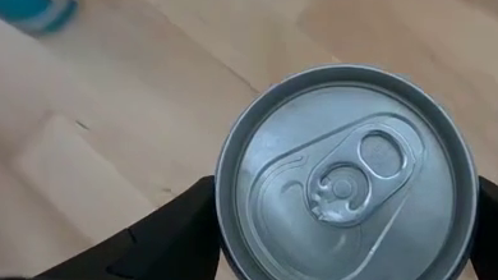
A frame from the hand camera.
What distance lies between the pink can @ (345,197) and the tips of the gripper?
0.7 inches from the fingertips.
